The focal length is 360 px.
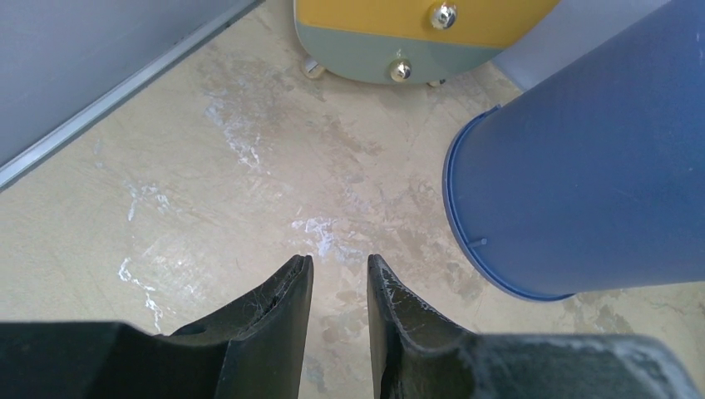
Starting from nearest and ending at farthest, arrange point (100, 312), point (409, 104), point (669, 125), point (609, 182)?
1. point (669, 125)
2. point (609, 182)
3. point (100, 312)
4. point (409, 104)

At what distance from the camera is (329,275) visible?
13.49 inches

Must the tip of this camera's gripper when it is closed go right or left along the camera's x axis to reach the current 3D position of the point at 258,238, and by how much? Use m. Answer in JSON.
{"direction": "left", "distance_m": 0.084}

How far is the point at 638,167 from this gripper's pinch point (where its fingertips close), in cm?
21.2

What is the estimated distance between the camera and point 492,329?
38.4cm

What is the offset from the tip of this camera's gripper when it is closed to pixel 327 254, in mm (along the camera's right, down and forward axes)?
(-22, 26, 199)

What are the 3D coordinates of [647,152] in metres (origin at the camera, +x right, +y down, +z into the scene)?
(0.184, -0.032, 0.224)

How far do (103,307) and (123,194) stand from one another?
9.3cm

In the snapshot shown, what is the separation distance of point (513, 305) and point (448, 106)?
247 millimetres

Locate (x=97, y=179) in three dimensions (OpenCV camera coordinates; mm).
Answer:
(-219, -20, 299)

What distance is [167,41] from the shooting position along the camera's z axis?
0.352 metres

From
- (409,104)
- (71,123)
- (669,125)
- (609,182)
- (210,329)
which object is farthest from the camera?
(409,104)

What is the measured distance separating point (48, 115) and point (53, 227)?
99 mm

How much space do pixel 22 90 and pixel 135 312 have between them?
0.192 m

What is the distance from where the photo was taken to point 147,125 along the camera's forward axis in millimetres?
323

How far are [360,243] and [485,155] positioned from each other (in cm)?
15.6

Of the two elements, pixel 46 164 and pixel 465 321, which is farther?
pixel 465 321

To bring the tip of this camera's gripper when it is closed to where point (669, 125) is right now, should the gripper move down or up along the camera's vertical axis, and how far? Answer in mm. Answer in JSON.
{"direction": "up", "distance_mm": 70}

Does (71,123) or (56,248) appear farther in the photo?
(71,123)

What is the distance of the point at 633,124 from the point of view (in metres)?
0.230

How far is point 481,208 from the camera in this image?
1.197 feet

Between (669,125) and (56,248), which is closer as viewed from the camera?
(669,125)

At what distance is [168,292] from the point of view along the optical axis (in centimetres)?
29.5

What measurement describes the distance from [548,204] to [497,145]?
82mm

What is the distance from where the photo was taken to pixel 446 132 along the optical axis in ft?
1.417

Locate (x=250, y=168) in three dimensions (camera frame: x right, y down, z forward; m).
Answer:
(-0.103, -0.034, 0.344)

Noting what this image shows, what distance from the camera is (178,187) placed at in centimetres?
31.9
